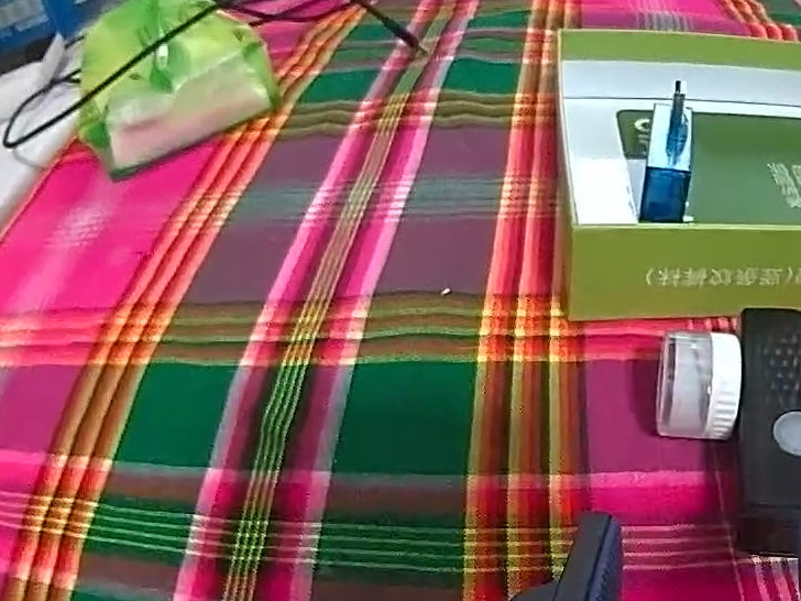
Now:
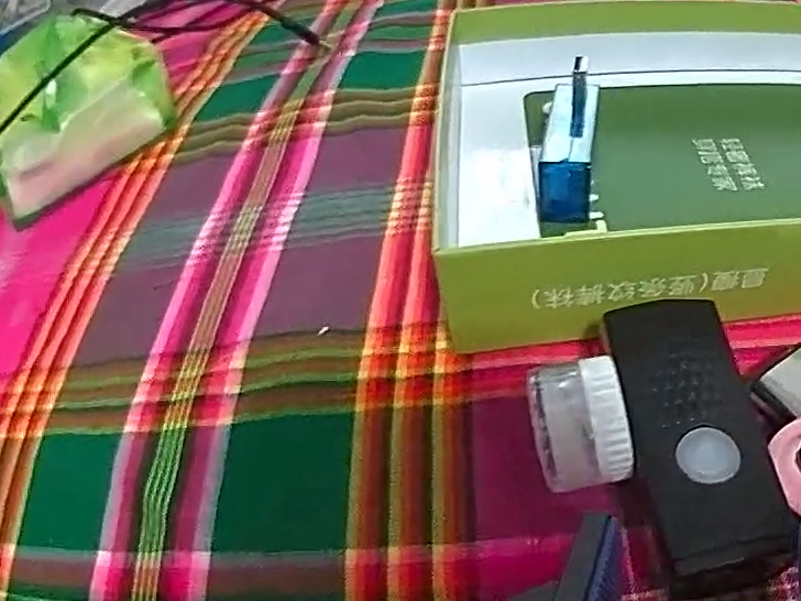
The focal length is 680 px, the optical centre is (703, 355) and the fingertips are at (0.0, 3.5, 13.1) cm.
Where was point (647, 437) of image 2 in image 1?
[752, 402]
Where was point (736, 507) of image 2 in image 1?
out of view
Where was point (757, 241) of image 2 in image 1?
out of view
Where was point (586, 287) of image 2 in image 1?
[693, 271]
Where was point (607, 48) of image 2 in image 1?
[692, 78]
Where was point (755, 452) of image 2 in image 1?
out of view
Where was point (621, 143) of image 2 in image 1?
[707, 161]
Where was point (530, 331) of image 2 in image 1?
[640, 305]
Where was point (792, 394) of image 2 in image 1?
out of view
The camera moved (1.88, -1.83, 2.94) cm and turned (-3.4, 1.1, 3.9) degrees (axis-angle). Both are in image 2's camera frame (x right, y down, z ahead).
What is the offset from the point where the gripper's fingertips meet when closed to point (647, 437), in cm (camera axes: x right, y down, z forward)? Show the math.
In image 1: (752, 402)
Lens distortion: small
Corrected for the turn = (752, 402) rotated by (3.4, -1.1, -3.9) degrees = (741, 359)
Shift in x = 741 − 647 = 94 px
Pixels from centre = 741 − 703 = 38 px
Depth = (focal length × move right − pixels from centre × move ahead) ÷ shift = (680 × 1.88 − 38 × 2.94) ÷ 94 = (1278.4 − 111.72) ÷ 94 = 1166.68 ÷ 94 = 12.4 cm
Right of the camera = (x − centre x) × depth ÷ focal length = (647 − 703) × 12.4 ÷ 680 = -1.0 cm
Down from the camera = (y − centre y) × depth ÷ focal length = (437 − 355) × 12.4 ÷ 680 = 1.5 cm
Offset = (right, down, depth) − fingertips = (-1.0, 1.5, 12.4) − (0.0, 3.5, 13.1) = (-1.0, -2.0, -0.7) cm
If I closed now, would that point be between the fingertips? no
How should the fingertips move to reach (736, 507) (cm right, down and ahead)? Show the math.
In image 1: out of view, so can't triangulate
Estimated depth ≈ 12.6 cm
Right of the camera = (x − centre x) × depth ÷ focal length = (736 − 703) × 12.6 ÷ 680 = 0.6 cm
Down from the camera = (y − centre y) × depth ÷ focal length = (507 − 355) × 12.6 ÷ 680 = 2.8 cm
Offset = (right, down, depth) − fingertips = (0.6, 2.8, 12.6) − (0.0, 3.5, 13.1) = (0.6, -0.7, -0.5) cm
If I closed now, would that point be between the fingertips? yes
